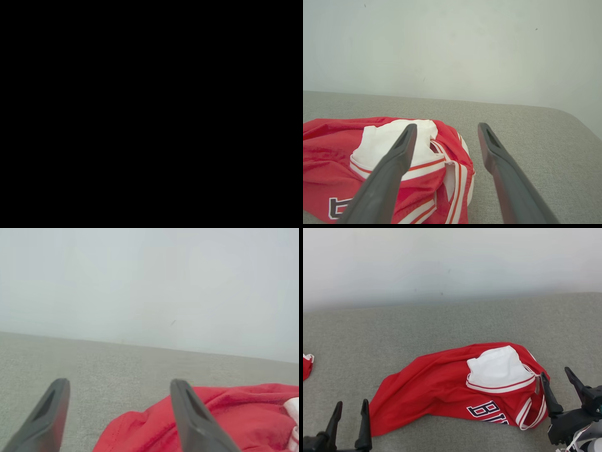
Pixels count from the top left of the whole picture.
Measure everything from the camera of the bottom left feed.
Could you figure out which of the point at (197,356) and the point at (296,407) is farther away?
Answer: The point at (197,356).
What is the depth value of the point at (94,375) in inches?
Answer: Around 13.6 inches.
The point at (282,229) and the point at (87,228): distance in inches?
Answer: Around 17.9 inches.
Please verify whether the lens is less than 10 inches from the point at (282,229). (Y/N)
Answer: N.
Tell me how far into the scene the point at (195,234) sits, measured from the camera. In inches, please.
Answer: Around 24.7 inches.
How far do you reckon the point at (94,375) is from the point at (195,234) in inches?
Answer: Around 17.3 inches.
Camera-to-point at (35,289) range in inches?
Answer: Around 23.0 inches.
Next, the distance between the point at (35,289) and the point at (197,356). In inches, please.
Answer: Around 15.7 inches.
